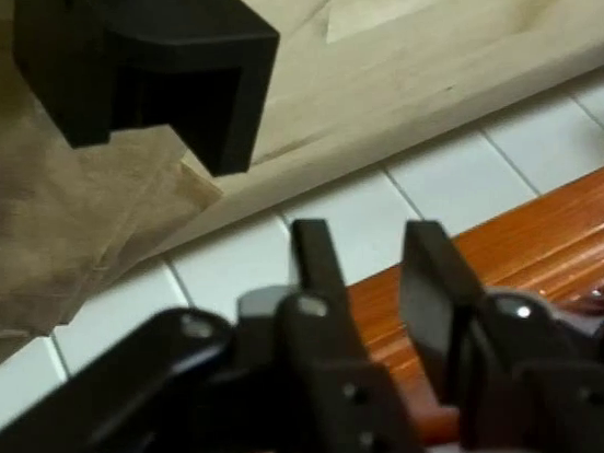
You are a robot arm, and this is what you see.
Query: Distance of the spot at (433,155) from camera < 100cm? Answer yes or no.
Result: yes
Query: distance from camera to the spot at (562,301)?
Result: 31.0cm
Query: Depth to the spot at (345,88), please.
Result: 40.1cm
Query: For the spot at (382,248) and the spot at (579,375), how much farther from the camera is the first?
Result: 40.4cm
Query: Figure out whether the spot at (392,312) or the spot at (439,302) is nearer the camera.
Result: the spot at (439,302)
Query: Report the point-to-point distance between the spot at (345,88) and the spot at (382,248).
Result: 14.0cm
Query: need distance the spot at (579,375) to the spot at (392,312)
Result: 18.4cm
